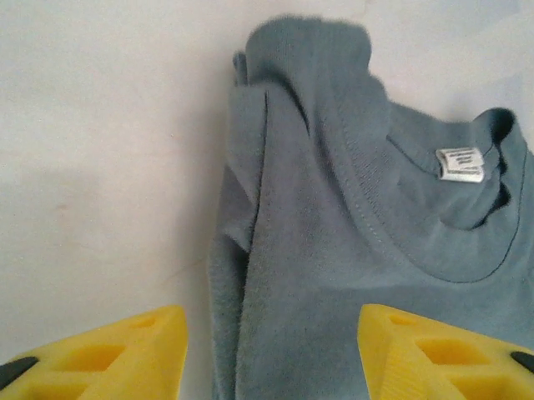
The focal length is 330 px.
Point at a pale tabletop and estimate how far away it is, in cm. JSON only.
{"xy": [100, 150], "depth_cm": 11.2}
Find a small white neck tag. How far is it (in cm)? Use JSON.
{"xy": [461, 164], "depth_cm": 16.2}
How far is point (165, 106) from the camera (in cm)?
12.5
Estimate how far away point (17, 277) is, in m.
0.099
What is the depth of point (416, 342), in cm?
6.9
